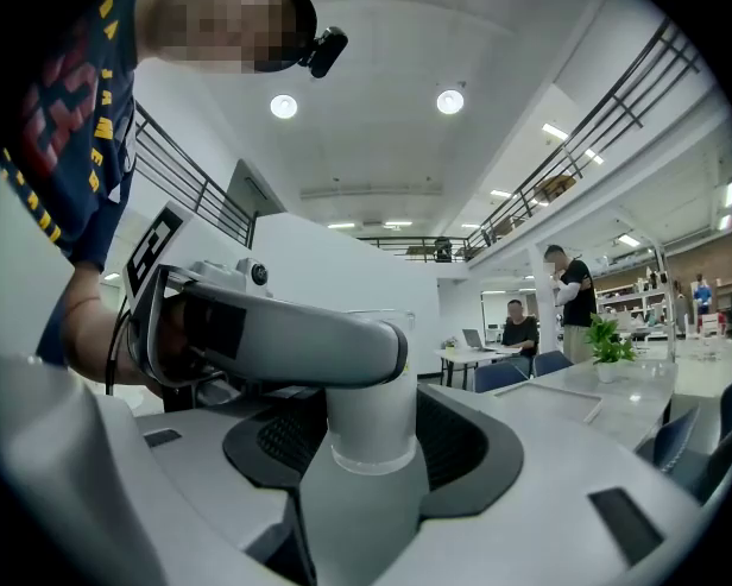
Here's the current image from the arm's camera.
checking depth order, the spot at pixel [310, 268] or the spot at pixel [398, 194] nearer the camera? the spot at pixel [310, 268]
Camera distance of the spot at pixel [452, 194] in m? 5.61 meters
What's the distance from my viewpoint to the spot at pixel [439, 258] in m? 5.38 meters
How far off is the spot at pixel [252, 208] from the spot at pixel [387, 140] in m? 4.83 meters
